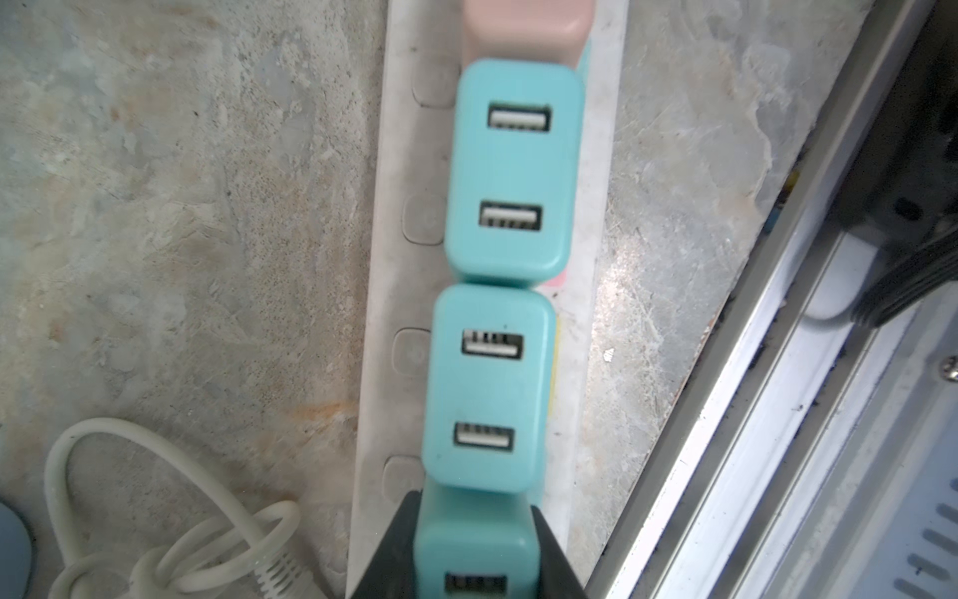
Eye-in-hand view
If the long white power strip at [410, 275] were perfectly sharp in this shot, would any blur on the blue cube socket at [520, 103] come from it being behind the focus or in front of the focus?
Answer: in front of the focus
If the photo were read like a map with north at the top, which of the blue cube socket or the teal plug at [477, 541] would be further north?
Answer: the blue cube socket
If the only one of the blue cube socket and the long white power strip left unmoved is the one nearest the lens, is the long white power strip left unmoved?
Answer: no
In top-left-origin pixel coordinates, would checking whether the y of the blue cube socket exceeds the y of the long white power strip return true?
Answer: no
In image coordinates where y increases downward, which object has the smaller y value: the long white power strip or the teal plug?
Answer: the long white power strip
